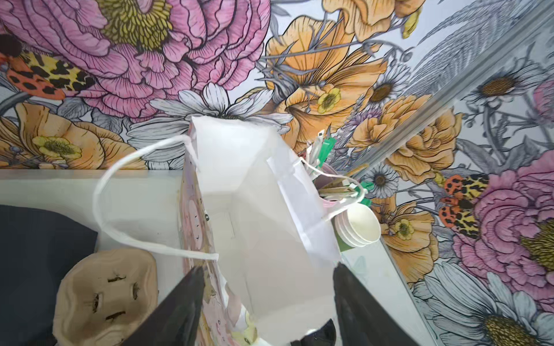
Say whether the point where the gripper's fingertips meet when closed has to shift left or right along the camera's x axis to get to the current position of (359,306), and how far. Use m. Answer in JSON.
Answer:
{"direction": "right", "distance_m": 0.034}

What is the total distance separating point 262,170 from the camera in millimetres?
315

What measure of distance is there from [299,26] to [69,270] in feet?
1.553

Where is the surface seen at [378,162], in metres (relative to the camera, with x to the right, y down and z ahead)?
(0.399, -0.013, 0.715)

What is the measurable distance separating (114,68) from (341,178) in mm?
422

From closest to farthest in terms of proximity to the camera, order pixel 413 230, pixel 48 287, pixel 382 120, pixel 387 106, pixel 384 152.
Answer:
pixel 48 287
pixel 387 106
pixel 382 120
pixel 413 230
pixel 384 152

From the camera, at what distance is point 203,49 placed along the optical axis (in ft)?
0.963

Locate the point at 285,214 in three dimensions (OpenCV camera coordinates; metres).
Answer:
(0.021, 0.063, 0.277)

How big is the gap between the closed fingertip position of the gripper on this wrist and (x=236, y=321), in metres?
0.070

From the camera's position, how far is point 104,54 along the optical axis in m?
0.265

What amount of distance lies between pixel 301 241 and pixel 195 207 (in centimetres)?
13.7

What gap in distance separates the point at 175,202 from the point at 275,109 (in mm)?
288

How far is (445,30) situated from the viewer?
38.9 centimetres

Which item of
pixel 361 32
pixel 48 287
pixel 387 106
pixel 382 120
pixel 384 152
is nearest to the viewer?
pixel 48 287

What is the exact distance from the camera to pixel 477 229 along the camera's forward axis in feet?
1.608

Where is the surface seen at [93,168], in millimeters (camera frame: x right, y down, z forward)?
(-374, 4, 413)

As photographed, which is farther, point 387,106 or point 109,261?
point 387,106

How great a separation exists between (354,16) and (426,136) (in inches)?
17.87

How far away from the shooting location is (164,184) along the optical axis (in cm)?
44.1

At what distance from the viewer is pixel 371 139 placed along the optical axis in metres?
0.648

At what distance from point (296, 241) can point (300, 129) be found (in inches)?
11.95

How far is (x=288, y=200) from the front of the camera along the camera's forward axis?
26.3 cm

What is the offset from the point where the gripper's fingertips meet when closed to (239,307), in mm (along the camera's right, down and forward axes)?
(-21, 45, 47)

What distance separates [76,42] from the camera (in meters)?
0.247

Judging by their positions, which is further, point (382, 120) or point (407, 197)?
point (407, 197)

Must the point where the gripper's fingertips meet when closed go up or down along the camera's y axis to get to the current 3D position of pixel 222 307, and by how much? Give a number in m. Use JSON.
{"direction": "down", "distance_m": 0.049}

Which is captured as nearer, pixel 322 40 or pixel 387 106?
pixel 322 40
